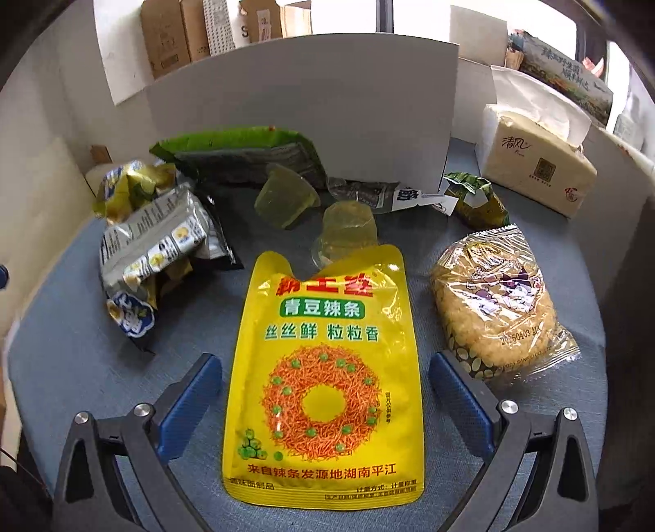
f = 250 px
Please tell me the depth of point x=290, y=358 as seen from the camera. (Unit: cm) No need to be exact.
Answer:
Somewhere near 10 cm.
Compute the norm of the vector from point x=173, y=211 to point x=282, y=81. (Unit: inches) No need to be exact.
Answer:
Looks like 5 in.
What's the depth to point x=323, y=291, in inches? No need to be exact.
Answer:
Looks like 5 in.
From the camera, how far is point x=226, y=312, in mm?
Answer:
About 136 mm.
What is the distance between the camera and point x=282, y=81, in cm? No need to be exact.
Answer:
Looks like 13 cm.
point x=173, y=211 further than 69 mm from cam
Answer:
yes
